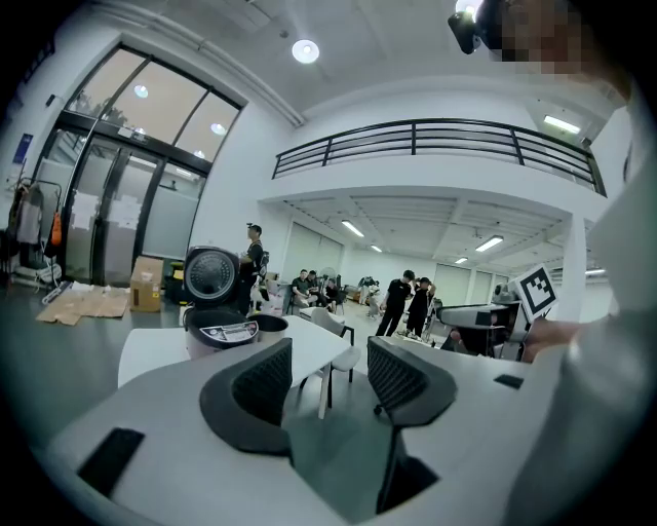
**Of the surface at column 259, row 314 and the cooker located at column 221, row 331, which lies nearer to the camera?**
the cooker located at column 221, row 331

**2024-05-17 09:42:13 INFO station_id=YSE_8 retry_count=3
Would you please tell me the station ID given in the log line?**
YSE_8

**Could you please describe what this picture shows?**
A fisheye view shows a large white indoor space with tables, chairs, an open rice cooker, several people in the background and a balcony with a black railing above.

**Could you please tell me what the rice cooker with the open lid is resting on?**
It is resting on a white table.

